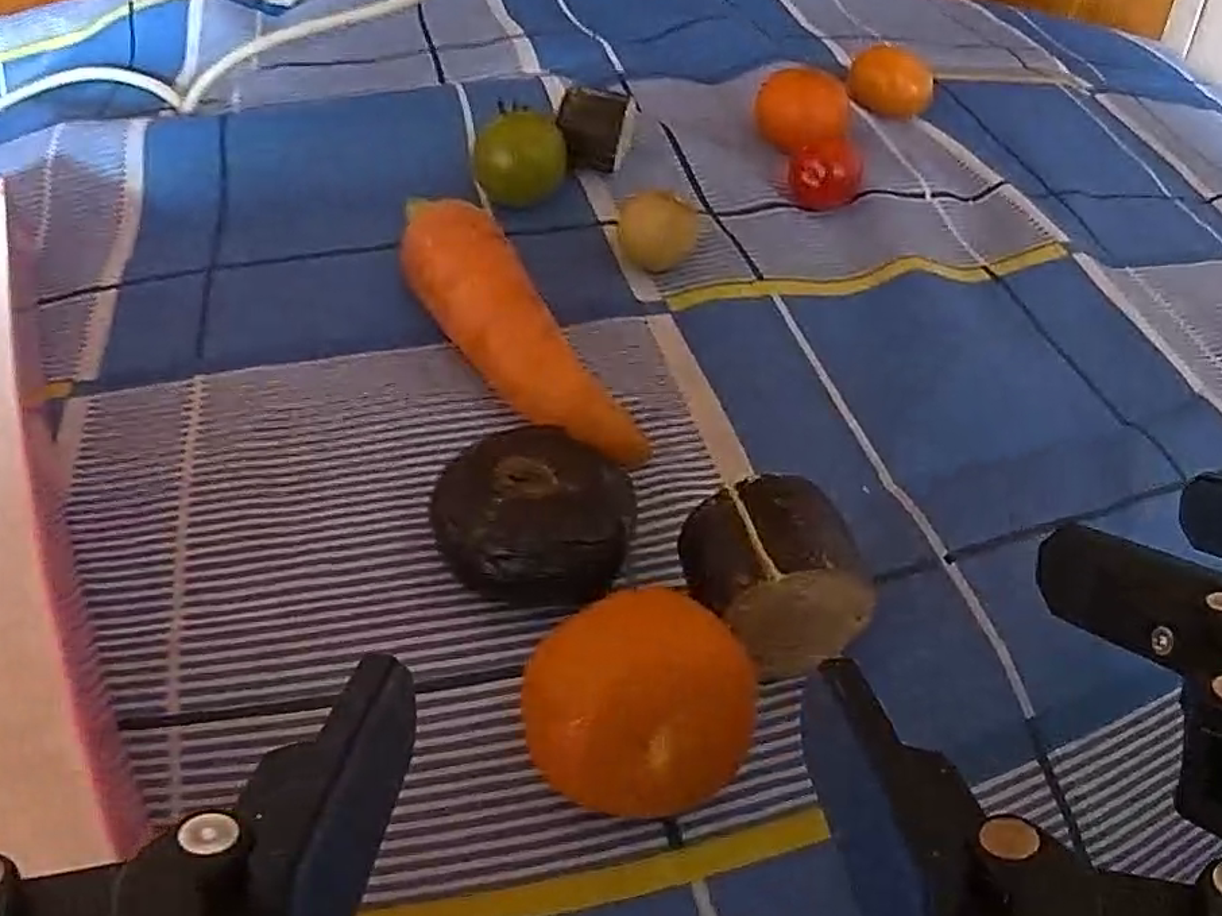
Which of the large round orange @ column 638, row 696 or the red fruit @ column 826, row 173 could a straight wire from the camera reach only using the longer length?
1) the red fruit 2) the large round orange
Answer: 1) the red fruit
Counting pixel columns from the left edge, does the large round orange @ column 638, row 696 sit in a lower-numbered column than the red fruit @ column 826, row 173?
1) yes 2) no
Answer: 1) yes
Does a tool sliding straight from the large round orange @ column 638, row 696 to the red fruit @ column 826, row 173 move toward the image's right edge?
1) yes 2) no
Answer: 1) yes
Would a depth camera at this viewpoint give the red fruit @ column 826, row 173 a lesser depth reading than the large round orange @ column 638, row 696?
1) yes 2) no
Answer: 2) no
If a printer prints this photo starting from its bottom edge, which of the red fruit @ column 826, row 173 or the large round orange @ column 638, row 696 gets printed first?
1) the large round orange 2) the red fruit
Answer: 1) the large round orange
If you read the image row by row starting at the bottom edge, which of the red fruit @ column 826, row 173 or the large round orange @ column 638, row 696 comes up first?
1) the red fruit 2) the large round orange
Answer: 2) the large round orange
